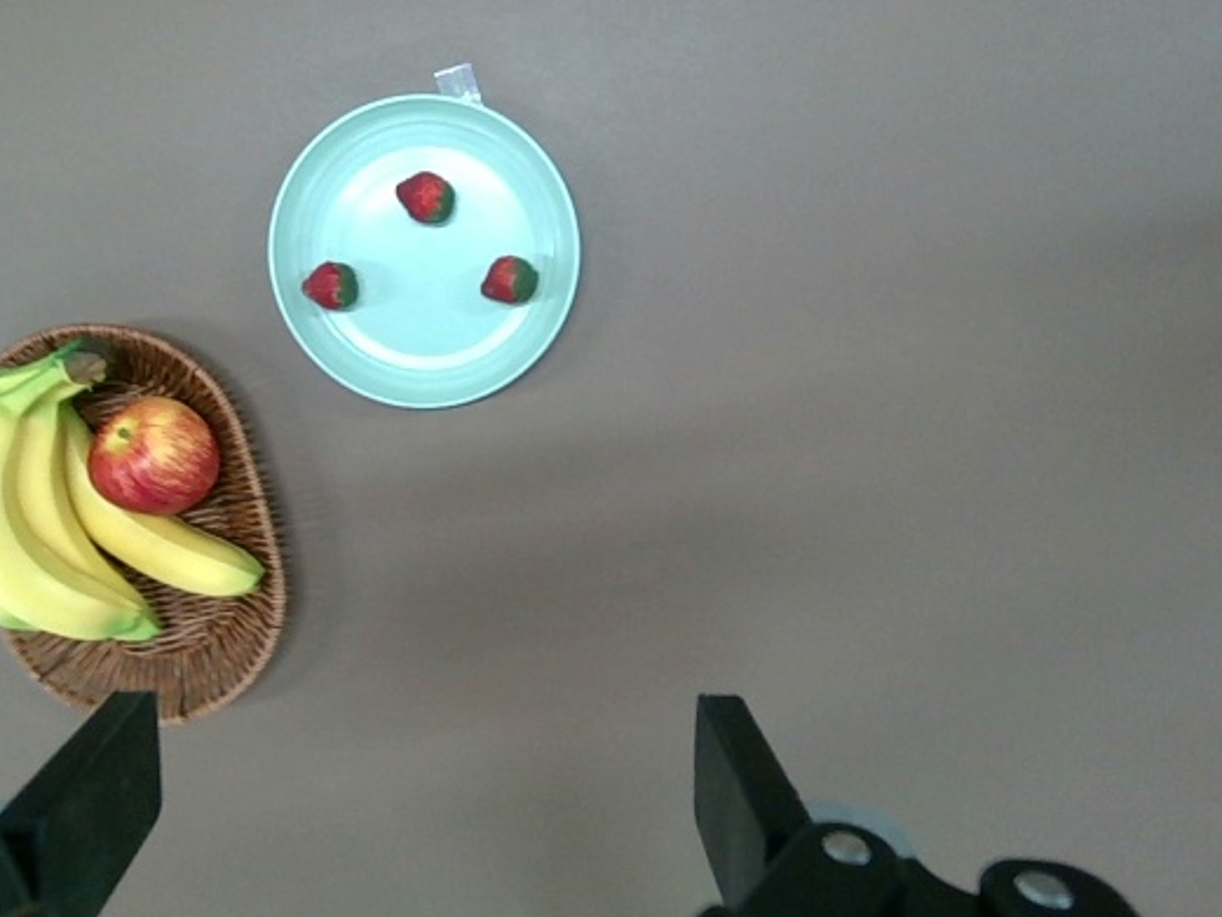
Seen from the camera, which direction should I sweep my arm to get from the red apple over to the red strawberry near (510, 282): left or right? Right.
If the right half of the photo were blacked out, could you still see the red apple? Yes.
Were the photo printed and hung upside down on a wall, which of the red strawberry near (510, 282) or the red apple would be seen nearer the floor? The red strawberry.
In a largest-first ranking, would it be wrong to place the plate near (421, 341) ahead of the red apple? No.
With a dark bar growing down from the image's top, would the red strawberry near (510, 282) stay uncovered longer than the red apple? No.
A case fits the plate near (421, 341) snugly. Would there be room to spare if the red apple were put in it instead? Yes.
